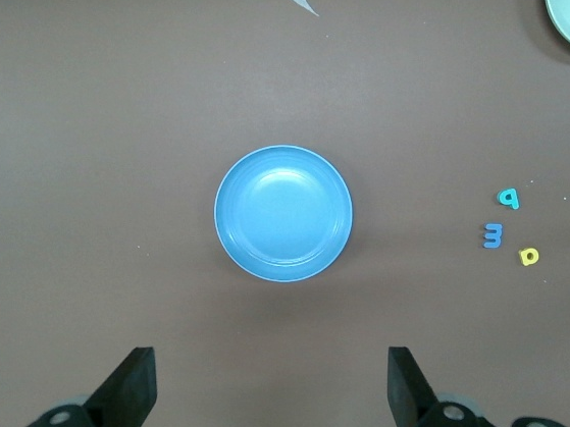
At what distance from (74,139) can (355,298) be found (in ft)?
1.576

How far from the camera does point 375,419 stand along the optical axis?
623 mm

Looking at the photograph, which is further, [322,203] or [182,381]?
[182,381]

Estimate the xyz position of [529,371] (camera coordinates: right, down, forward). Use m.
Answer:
(0.381, 0.246, 0.601)

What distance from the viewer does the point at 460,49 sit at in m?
0.544

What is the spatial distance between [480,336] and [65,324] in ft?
2.116

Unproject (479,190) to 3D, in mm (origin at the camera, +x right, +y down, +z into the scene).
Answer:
(286, -34, 568)

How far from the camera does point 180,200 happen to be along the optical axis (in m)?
0.592

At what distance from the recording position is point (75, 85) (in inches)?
22.71

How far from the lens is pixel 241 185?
1.871 ft

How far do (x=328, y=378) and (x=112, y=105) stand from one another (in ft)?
1.726

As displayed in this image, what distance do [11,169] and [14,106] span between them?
0.306ft

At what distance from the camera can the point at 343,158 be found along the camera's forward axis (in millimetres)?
572

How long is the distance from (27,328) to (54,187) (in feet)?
0.758

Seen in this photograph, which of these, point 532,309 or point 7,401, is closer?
point 532,309

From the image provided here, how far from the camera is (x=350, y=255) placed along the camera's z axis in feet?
1.938

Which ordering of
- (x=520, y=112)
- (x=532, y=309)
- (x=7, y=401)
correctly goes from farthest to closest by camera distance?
(x=7, y=401), (x=532, y=309), (x=520, y=112)

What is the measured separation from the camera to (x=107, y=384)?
123 mm

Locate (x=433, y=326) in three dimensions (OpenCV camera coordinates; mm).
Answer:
(228, 173, 599)

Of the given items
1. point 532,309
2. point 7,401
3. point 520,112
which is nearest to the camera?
point 520,112

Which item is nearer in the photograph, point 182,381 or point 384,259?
point 384,259

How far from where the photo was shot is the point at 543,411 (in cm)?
60.8

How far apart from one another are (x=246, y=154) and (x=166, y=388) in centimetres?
39.2
